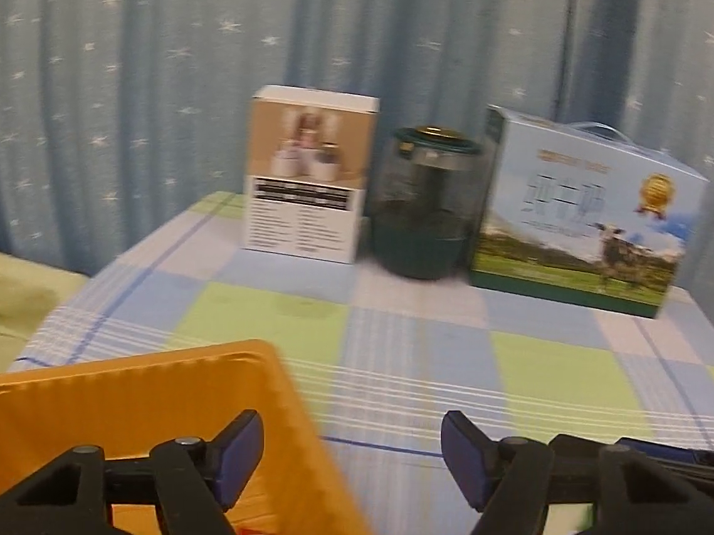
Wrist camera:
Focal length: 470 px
Question: Along the camera's axes, how far is it from the dark green jar at (427,204) to the orange ribbed tray at (127,405) in each of left/right, up/down and forward/back?
[A] right 23 centimetres, up 18 centimetres, back 22 centimetres
[B] left 23 centimetres, up 18 centimetres, back 22 centimetres
[C] right 23 centimetres, down 18 centimetres, back 22 centimetres
[D] left 23 centimetres, down 18 centimetres, back 22 centimetres
Answer: [D] left 23 centimetres, down 18 centimetres, back 22 centimetres

Question: Is the 8 centimetres finger gap too small to fit the dark green jar?
[A] No
[B] Yes
Answer: [B] Yes

